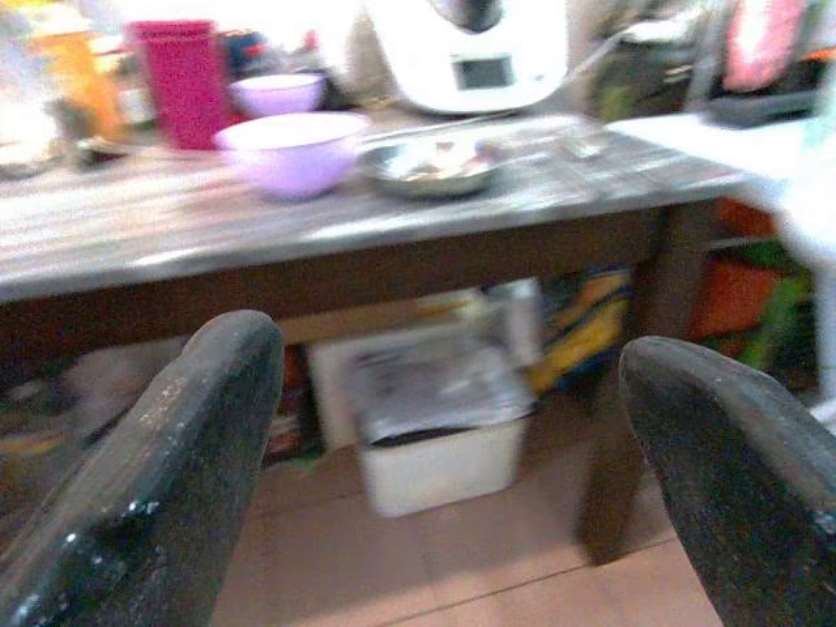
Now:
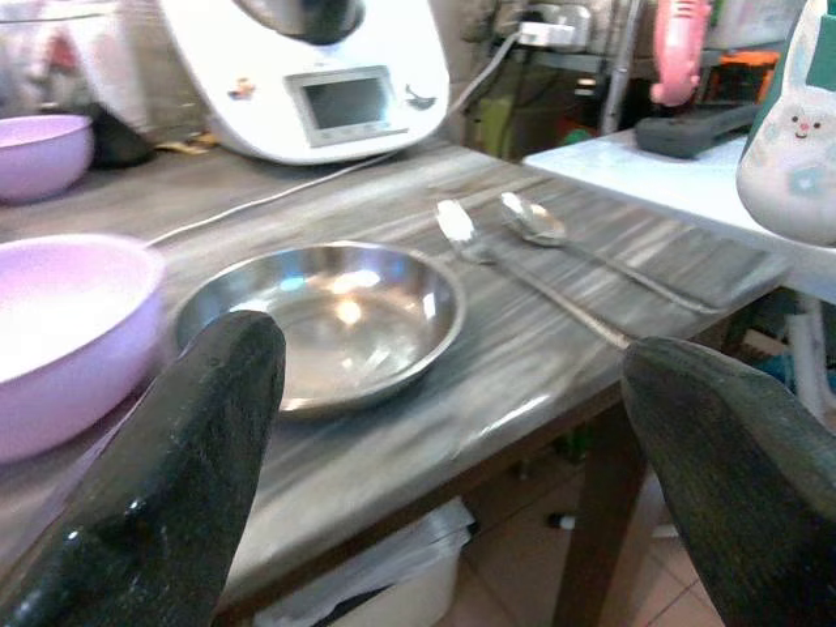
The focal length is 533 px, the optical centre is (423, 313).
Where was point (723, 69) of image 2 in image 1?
[808, 64]
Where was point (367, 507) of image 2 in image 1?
[435, 229]
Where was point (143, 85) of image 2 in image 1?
[351, 62]
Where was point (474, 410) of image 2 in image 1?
[500, 208]
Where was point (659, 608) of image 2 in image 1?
hidden
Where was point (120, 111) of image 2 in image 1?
[335, 77]
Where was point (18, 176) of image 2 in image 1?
[277, 108]
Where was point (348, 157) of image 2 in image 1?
[480, 110]
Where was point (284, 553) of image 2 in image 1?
[394, 235]
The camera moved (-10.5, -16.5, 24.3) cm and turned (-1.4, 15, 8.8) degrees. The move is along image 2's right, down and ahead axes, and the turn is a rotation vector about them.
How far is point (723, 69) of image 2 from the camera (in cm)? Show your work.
Match in image 1: (808, 64)
Lens distortion: small
Corrected for the turn = (808, 64) rotated by (1.4, -15, -8.8) degrees = (593, 41)
Disparity in x = 593 - 723 = -130 px
Pixels from centre = 593 - 423 = 170 px
Depth = (focal length * move right - pixels from centre * move ahead) / disparity = (533 * (-10.5) - 170 * 24.3) / (-130) = (-5596.5 - 4131) / (-130) = -9727.5 / (-130) = 74.8 cm
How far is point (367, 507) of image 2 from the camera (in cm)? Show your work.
Match in image 1: (435, 229)
Lens distortion: small
Corrected for the turn = (435, 229) rotated by (1.4, -15, -8.8) degrees = (279, 223)
Disparity in y = 223 - 507 = -284 px
Pixels from centre = 223 - 313 = -90 px
Depth = (focal length * move down - pixels from centre * move ahead) / disparity = (533 * (-16.5) - (-90) * 24.3) / (-284) = (-8794.5 - (-2187)) / (-284) = -6607.5 / (-284) = 23.3 cm
